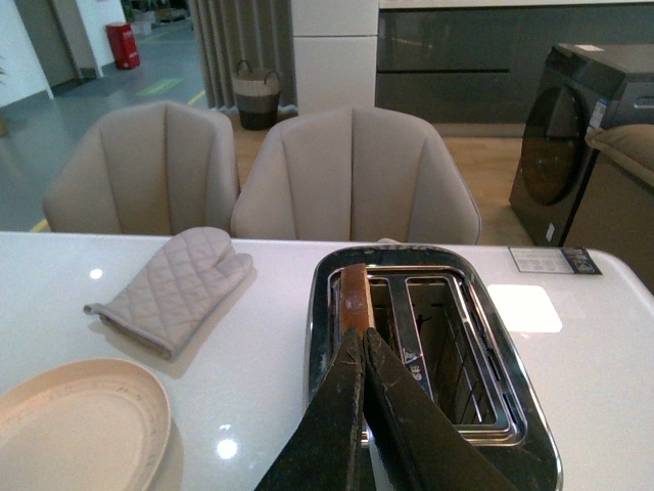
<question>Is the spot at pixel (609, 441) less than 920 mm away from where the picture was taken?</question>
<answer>yep</answer>
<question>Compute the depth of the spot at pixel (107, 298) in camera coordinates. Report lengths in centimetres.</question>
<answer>62.9 cm</answer>
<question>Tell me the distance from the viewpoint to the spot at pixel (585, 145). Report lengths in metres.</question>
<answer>1.614 m</answer>
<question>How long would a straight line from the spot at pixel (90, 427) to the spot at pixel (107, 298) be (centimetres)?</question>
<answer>23.7 cm</answer>
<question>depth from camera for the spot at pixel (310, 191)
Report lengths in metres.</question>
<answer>0.868 m</answer>
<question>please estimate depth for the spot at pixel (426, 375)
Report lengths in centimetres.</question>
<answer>27.8 cm</answer>
